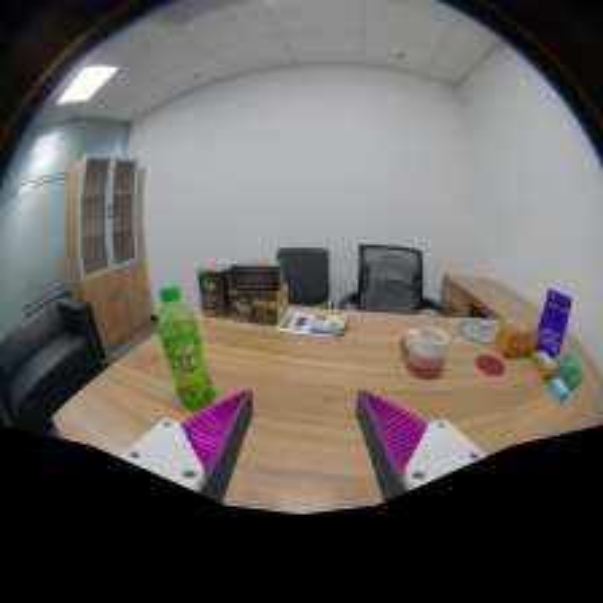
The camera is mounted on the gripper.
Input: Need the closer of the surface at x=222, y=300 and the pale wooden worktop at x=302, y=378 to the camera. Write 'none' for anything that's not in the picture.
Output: The pale wooden worktop at x=302, y=378, it seems.
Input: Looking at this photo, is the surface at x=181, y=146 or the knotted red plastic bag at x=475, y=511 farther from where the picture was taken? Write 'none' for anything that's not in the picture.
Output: none
